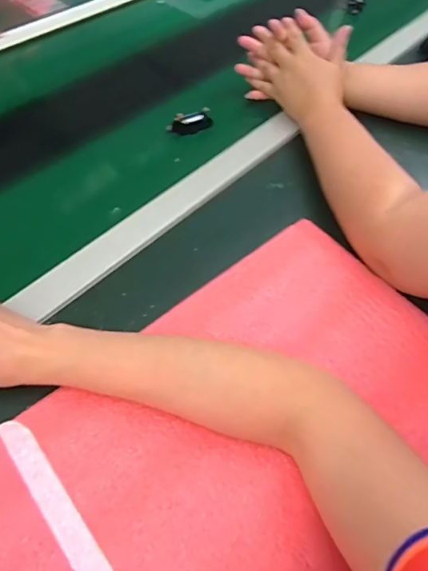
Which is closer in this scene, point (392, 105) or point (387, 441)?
point (387, 441)

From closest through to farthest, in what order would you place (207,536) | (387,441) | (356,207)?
(387,441) → (207,536) → (356,207)

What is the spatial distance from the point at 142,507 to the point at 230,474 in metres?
0.068

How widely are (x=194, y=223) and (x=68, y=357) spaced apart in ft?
0.714

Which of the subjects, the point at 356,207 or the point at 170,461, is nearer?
the point at 170,461

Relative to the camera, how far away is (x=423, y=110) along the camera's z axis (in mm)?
599

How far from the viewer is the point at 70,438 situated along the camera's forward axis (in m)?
0.362

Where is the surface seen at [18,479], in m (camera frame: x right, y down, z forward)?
(-0.141, 0.138, 0.341)

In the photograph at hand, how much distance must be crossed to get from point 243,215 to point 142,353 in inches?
8.90

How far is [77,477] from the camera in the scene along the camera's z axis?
1.140 ft

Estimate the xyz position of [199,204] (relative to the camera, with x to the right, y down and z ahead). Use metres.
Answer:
(-0.017, -0.096, 0.522)

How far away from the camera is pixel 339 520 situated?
28.8 centimetres

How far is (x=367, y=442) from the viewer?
294 millimetres

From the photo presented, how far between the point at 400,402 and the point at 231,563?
189 mm

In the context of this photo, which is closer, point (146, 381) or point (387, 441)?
point (387, 441)

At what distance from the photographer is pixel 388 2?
1.102m

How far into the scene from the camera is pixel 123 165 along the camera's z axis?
0.995 meters

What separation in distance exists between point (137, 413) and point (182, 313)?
96mm

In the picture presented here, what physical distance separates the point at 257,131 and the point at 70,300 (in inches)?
13.24

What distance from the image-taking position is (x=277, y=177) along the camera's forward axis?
1.845 feet

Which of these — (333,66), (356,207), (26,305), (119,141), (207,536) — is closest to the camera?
(207,536)

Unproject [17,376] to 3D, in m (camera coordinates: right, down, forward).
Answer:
(-0.153, 0.069, 0.358)

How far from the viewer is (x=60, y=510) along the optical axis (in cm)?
33.5
